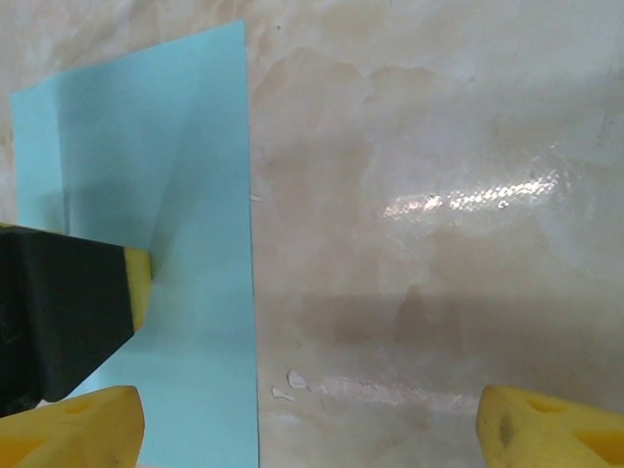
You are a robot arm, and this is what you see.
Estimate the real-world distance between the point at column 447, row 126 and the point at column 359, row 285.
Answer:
roughly 5.5 centimeters
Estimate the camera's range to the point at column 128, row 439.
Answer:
roughly 8.6 centimeters
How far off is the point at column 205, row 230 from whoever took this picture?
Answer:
roughly 17.4 centimeters
